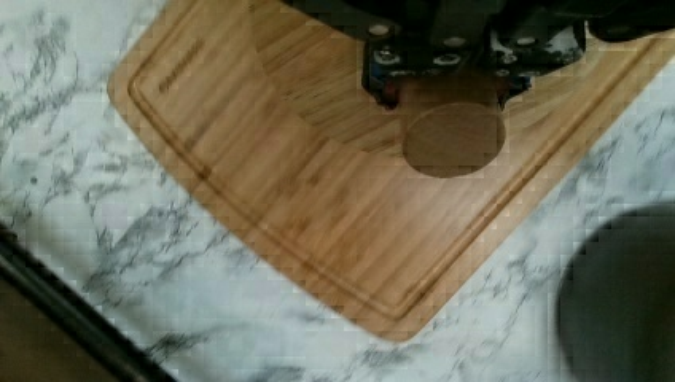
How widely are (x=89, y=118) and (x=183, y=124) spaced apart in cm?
8.9

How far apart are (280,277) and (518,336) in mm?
175

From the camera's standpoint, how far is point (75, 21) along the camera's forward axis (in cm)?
39.2

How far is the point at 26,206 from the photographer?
0.40 metres

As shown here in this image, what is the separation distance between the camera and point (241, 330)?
37.4 centimetres

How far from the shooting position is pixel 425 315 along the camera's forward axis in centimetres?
33.5

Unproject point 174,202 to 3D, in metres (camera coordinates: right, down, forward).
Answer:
(-0.131, 0.013, 0.378)

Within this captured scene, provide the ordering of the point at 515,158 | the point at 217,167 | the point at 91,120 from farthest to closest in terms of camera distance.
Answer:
the point at 91,120 > the point at 217,167 > the point at 515,158

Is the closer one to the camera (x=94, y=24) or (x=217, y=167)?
(x=217, y=167)

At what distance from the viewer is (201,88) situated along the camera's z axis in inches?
14.09

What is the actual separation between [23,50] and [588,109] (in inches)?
17.15

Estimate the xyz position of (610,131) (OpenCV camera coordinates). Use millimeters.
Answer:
(184, -38, 342)

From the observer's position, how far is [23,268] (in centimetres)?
30.6

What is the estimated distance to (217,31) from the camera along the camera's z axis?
0.36 m

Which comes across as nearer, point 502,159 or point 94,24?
point 502,159

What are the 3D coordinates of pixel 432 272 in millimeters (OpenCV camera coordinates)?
(59, 59, 334)

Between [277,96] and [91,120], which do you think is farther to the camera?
[91,120]

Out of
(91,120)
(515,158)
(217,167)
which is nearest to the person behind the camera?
(515,158)

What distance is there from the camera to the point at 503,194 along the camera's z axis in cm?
32.9

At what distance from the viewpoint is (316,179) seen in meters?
0.35

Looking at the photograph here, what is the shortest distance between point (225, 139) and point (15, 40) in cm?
20.7

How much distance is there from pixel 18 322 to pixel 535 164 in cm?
36.6

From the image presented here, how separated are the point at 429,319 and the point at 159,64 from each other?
26.5 cm
